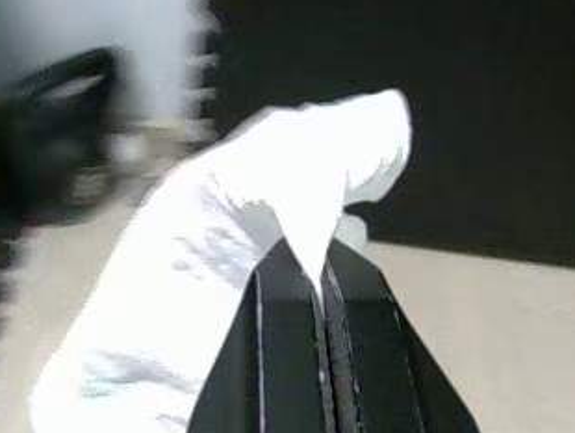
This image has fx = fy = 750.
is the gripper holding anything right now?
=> yes, it's pinching a soft white piece of material that looks like cloth or tissue.
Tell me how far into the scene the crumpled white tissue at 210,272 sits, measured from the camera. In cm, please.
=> 12.3
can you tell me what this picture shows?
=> a black gripper pinching a crumpled white piece of soft material above a pale surface, with a big dark area behind it and a blurry black object off to the left.
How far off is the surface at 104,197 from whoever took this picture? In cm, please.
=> 102.1
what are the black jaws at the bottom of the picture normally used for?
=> they're used for gripping and picking things up.
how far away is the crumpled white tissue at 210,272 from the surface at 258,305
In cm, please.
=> 3.7
